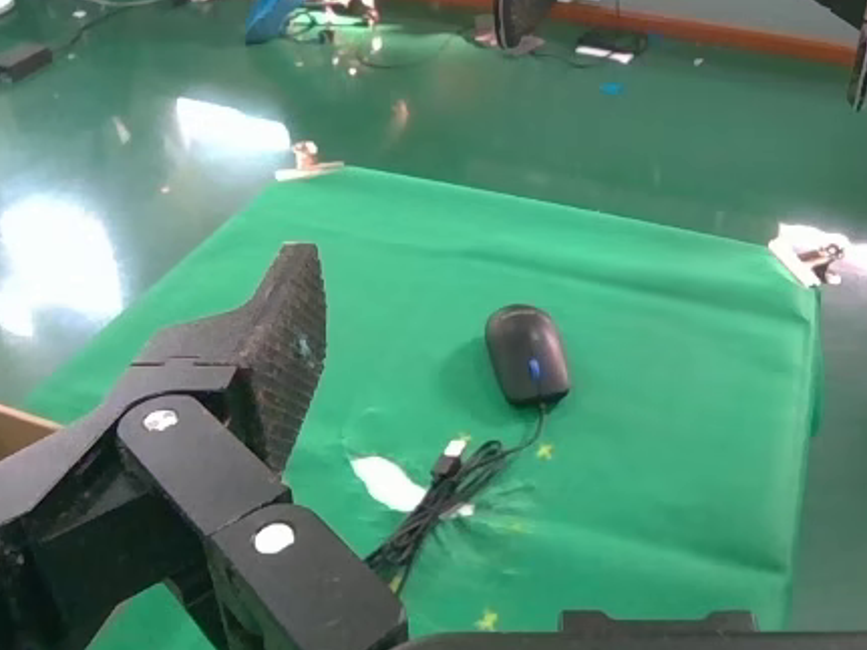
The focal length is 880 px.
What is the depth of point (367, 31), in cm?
327.9
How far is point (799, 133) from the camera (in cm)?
266.5
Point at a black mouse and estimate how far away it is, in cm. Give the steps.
Position in the image: (526, 351)
Edge pixels: (511, 307), (546, 410)
Span in pixels = √((546 − 511)² + (410 − 307)²) = 109 px
True span ≈ 8.9 cm
Depth = focal length × true span ÷ span in pixels = 880 × 8.9 ÷ 109 = 71.9 cm
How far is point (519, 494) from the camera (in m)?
0.621
